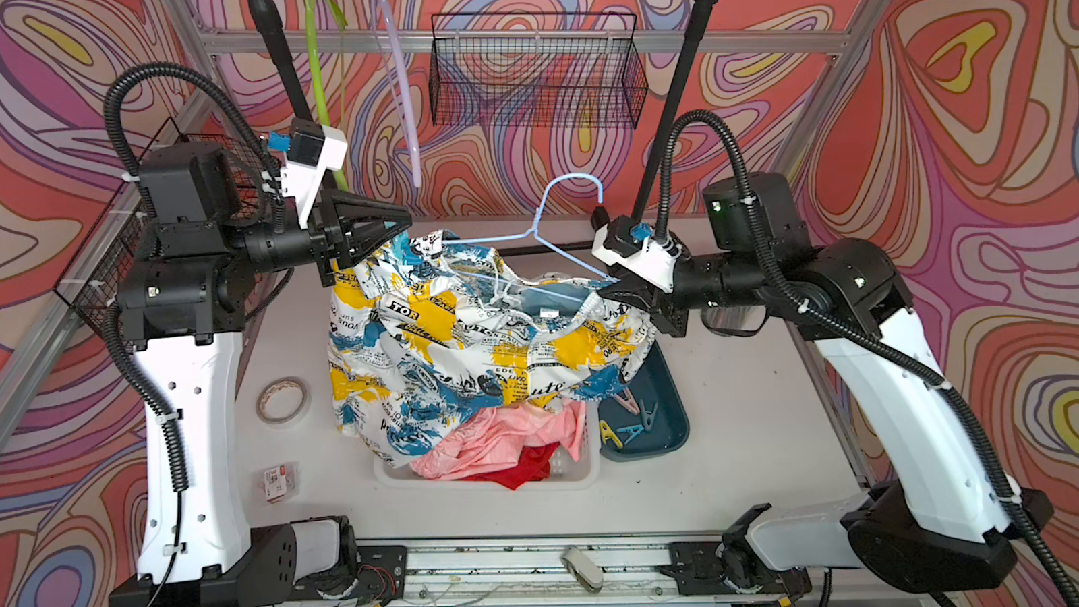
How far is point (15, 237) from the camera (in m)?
0.573
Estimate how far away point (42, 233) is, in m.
0.597
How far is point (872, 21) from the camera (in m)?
0.868
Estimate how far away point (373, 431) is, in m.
0.735
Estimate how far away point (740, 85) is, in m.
1.004
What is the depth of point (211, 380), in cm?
37.8
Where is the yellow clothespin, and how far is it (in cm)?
(606, 433), 87.1 cm
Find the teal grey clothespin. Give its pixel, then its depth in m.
(647, 416), 0.890 m
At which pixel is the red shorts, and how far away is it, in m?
(535, 463), 0.774 m
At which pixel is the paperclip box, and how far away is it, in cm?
(280, 479), 81.4 cm
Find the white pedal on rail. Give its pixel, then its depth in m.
(589, 574), 0.718 m
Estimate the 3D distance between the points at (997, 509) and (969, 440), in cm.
5.4
